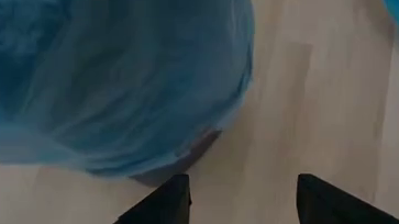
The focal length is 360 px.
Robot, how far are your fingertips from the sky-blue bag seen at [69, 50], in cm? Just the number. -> 7.6
